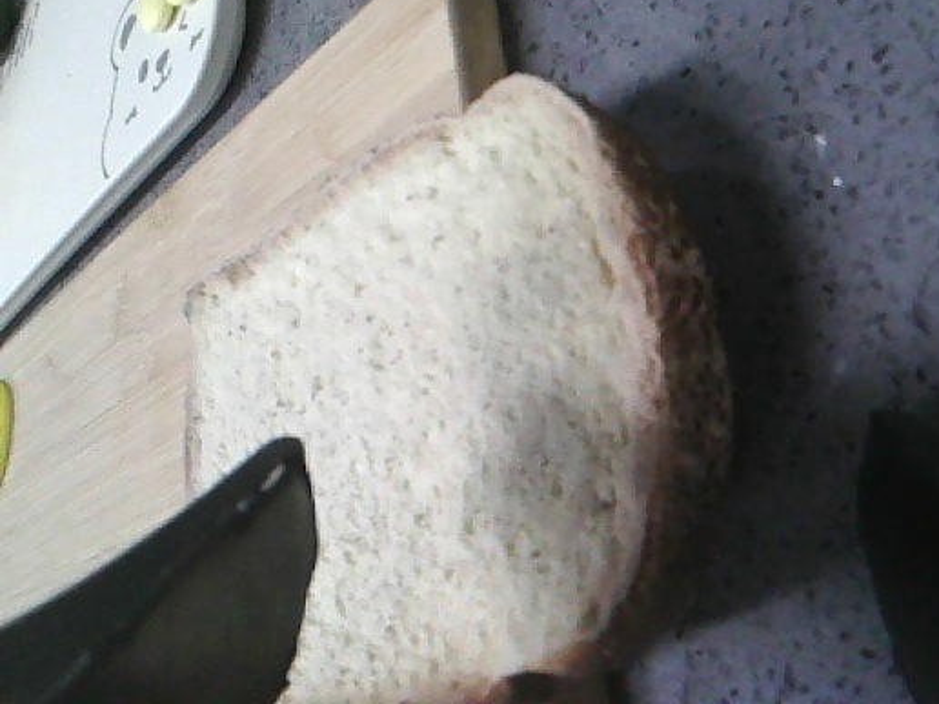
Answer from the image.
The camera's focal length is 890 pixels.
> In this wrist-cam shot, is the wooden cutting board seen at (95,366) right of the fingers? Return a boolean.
false
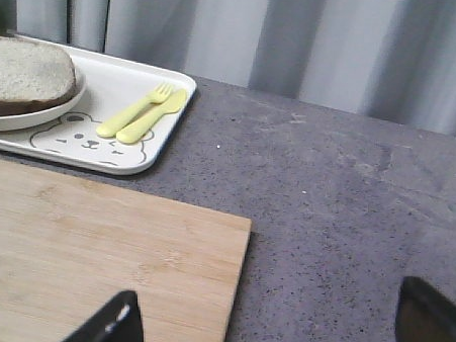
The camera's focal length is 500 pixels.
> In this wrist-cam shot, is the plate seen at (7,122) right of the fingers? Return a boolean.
false
